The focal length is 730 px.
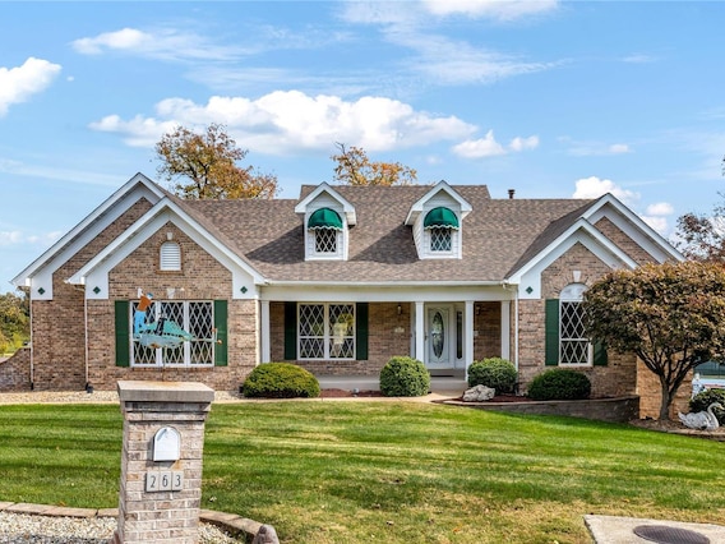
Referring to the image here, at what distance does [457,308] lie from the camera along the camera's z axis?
23.1 metres

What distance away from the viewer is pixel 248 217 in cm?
2427

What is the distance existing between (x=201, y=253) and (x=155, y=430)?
13.5m

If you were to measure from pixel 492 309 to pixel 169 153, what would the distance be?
82.0ft

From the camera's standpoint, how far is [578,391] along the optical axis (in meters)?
18.5

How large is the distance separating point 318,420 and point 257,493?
245 inches

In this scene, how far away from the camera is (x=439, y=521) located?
807 centimetres

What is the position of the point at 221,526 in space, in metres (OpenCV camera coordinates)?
(-1.46, 2.64, 7.58)

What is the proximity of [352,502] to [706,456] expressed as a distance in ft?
25.0

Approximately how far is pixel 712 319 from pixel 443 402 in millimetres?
6520

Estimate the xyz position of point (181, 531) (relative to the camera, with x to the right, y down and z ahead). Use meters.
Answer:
(-1.59, 2.29, 6.46)

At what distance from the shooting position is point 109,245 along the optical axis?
62.8 feet

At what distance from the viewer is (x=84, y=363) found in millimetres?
20400

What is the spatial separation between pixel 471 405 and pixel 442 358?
5.56 m

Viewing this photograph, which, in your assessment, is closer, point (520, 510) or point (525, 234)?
point (520, 510)

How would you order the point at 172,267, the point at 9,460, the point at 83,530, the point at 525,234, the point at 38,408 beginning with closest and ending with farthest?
the point at 83,530 < the point at 9,460 < the point at 38,408 < the point at 172,267 < the point at 525,234

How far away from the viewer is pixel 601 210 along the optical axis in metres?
22.0

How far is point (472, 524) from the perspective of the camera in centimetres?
803

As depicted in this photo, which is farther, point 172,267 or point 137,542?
point 172,267

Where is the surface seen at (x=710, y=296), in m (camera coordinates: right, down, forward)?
(8.03, 0.58, 16.59)

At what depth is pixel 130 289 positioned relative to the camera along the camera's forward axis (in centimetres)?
1945

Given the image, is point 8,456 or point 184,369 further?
point 184,369

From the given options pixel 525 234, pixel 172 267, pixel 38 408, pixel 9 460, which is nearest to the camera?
pixel 9 460
